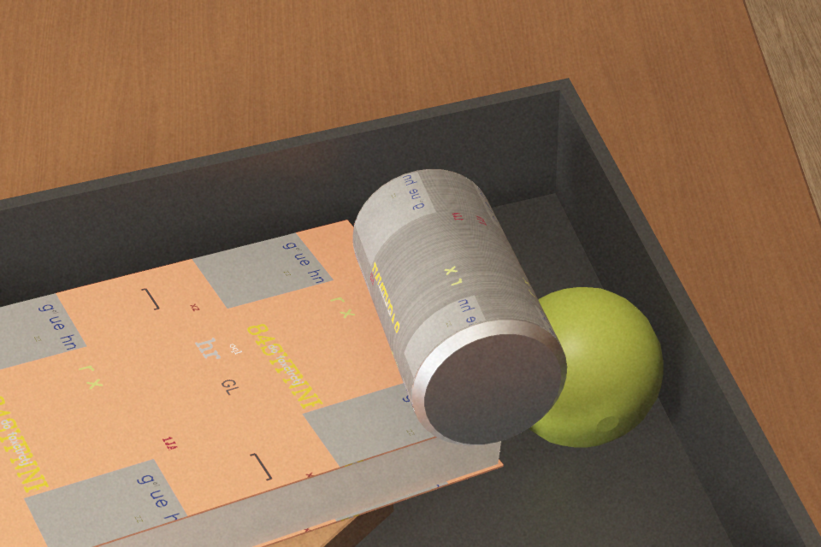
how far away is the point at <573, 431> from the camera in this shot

72.6cm

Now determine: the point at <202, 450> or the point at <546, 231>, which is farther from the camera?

the point at <546, 231>

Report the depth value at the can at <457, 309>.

66.4cm

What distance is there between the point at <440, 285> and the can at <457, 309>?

1.8cm

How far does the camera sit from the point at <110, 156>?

91.4cm

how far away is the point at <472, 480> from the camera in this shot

75.2cm

